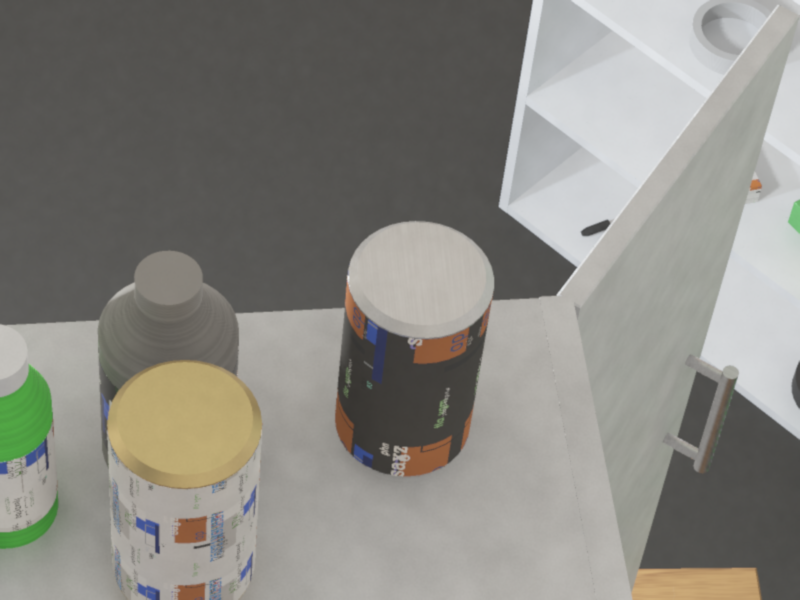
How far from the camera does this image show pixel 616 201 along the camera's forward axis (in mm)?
3046

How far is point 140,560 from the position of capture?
1110 mm

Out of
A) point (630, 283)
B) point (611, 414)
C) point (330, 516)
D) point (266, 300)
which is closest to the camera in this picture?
point (330, 516)

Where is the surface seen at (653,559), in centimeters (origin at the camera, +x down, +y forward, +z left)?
(28.6, 276.0, -27.9)

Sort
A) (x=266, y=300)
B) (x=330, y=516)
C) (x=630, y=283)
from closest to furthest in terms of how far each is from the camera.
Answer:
1. (x=330, y=516)
2. (x=630, y=283)
3. (x=266, y=300)

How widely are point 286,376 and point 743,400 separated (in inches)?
67.93

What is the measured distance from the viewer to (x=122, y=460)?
105.8cm

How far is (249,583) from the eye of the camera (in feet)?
3.799

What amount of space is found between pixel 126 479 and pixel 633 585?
908 millimetres

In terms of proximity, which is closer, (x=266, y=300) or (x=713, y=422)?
(x=713, y=422)

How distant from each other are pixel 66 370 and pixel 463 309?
224 mm

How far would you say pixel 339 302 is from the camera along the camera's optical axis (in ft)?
9.644

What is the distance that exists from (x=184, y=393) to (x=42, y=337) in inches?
7.22

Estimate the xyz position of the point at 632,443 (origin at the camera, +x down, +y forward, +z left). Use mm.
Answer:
(92, 1604, -149)

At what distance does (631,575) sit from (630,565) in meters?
0.031

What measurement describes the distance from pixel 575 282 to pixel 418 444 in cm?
15.4

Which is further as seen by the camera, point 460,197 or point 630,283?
point 460,197

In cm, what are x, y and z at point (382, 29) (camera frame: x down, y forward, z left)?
(-34.6, 320.6, 2.2)

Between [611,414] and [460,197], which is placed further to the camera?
[460,197]

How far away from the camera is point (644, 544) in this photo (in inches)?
73.26

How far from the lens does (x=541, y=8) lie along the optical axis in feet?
9.036

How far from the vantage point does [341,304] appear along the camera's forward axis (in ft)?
9.639

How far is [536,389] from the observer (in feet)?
4.072
